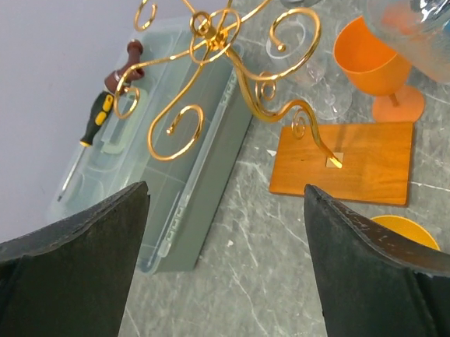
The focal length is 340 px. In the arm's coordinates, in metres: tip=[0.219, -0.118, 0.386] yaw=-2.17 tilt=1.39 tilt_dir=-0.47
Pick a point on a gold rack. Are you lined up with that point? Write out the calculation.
Gold rack: pixel (215, 36)
Going straight down, the gripper lands at: (402, 277)
Gap right in the picture ≈ -0.056 m
Gap up in the picture ≈ 0.171 m
Picture right, in the arm's axes = (cos(yaw), sin(yaw)) = (cos(-2.17), sin(-2.17)) = (-0.564, -0.826)
Picture up, in the arm's axes = (-sin(yaw), cos(yaw)) = (0.826, -0.564)
Move = gap right × picture right + gap up × picture up = -0.056 × (-0.564, -0.826) + 0.171 × (0.826, -0.564) = (0.173, -0.050) m
Goal = tip + move = (0.219, -0.118) + (0.173, -0.050) = (0.392, -0.168) m
Distance to move = √(0.173² + (-0.050)²) = 0.180 m
Lined up (within 0.02 m)? 0.180 ≥ 0.02, so no
